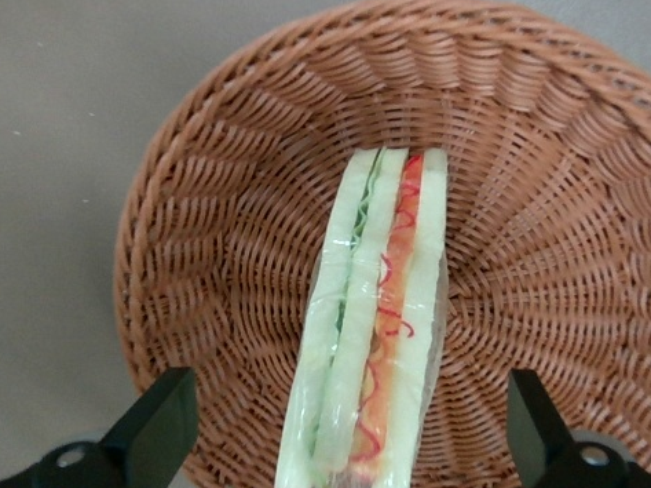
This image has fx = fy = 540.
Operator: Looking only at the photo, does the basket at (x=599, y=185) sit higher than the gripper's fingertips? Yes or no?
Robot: Yes
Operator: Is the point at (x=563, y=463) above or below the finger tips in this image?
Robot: Below
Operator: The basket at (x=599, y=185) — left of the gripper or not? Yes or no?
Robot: No
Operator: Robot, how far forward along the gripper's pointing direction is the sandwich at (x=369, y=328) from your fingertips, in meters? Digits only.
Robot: 0.041
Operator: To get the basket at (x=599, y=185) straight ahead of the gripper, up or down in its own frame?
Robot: up
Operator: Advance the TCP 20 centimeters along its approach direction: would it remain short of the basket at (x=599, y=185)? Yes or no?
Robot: No
